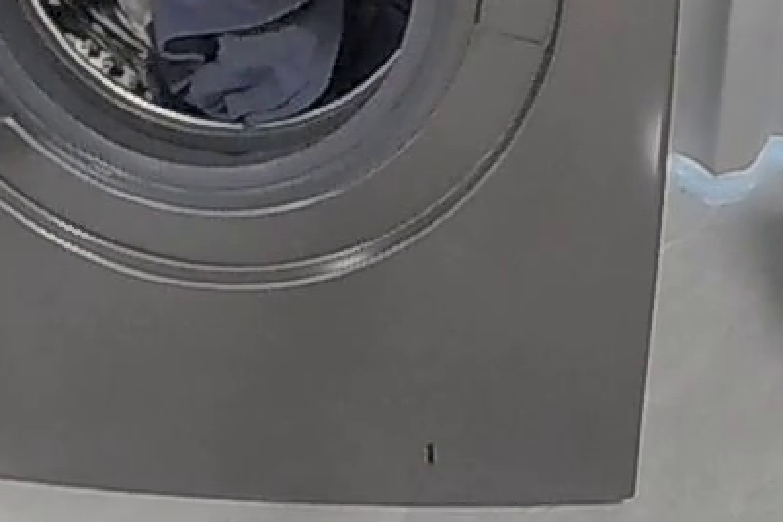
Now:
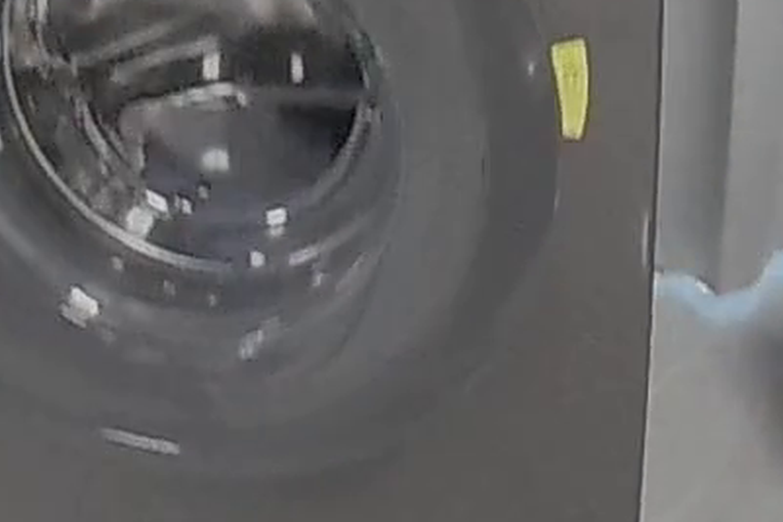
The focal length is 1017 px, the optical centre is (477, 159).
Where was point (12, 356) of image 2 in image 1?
[13, 212]
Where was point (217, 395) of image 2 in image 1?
[222, 253]
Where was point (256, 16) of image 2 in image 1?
out of view
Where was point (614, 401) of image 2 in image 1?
[624, 259]
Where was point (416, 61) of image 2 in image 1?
out of view
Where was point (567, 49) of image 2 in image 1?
out of view
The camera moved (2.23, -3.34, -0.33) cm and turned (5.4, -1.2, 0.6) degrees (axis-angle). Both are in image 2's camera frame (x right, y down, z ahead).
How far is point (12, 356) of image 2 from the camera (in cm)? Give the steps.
Match in image 1: (13, 212)
Lens distortion: too large to triangulate
Estimated depth ≈ 68.9 cm
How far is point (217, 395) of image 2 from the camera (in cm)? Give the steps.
Match in image 1: (222, 253)
Lens distortion: too large to triangulate
Estimated depth ≈ 69.4 cm
